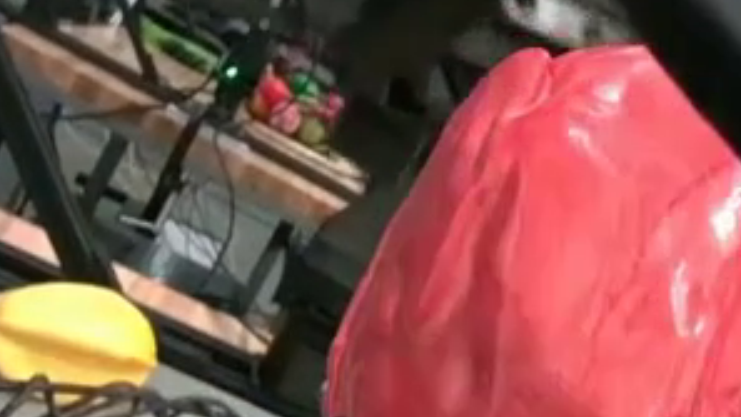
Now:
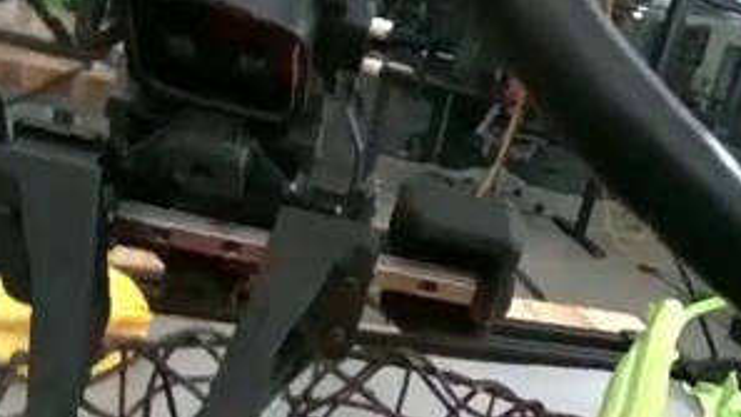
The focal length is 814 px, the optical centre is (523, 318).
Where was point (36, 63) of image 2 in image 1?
[116, 89]
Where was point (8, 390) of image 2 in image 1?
[17, 411]
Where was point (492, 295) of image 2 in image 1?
moved
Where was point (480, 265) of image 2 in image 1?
moved
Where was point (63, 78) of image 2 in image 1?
[138, 110]
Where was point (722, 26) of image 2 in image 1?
out of view
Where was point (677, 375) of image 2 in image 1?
out of view
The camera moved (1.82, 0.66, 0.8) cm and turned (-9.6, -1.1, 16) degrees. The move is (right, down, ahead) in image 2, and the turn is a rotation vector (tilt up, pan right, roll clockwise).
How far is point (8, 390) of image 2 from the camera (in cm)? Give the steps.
Same point in image 1: (17, 411)
Lens distortion: small
Without the rotation = (17, 411) rotated by (9.6, 1.1, -16) degrees = (73, 405)
Parallax in x = 73 − 8 = 65 px
Pixels from centre = 73 − 523 = -450 px
Depth = (focal length × move right − pixels from centre × move ahead) / parallax = (814 × 1.82 − (-450) × 0.8) / 65 = (1481.48 − (-360)) / 65 = 1841.48 / 65 = 28.3 cm
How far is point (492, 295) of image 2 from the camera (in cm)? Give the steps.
Same point in image 1: it moved, so can't triangulate
Estimated depth ≈ 25.2 cm
